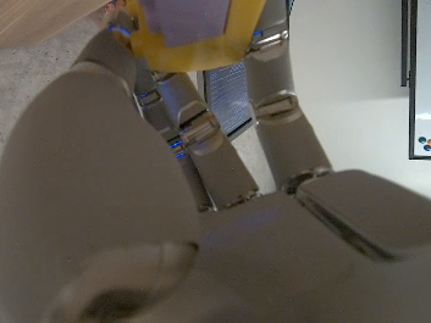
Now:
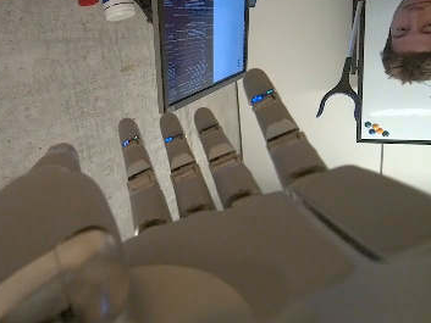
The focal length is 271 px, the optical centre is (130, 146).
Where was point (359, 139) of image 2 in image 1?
[412, 156]
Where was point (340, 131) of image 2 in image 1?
[389, 146]
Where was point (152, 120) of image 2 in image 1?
hidden
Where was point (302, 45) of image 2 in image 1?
[341, 54]
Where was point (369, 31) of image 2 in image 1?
[422, 39]
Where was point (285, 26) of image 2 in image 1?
[321, 34]
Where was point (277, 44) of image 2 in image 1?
[313, 53]
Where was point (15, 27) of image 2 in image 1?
[52, 67]
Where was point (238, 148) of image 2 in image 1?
hidden
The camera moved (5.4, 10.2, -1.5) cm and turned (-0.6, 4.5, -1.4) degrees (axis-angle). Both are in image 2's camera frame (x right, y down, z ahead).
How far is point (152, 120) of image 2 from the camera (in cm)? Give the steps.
In image 1: hidden, so can't triangulate
Estimated depth ≈ 142.0 cm
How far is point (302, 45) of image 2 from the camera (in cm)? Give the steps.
In image 1: (341, 54)
Lens distortion: small, but non-square pixels can throw off triangulation
Estimated depth ≈ 181.6 cm
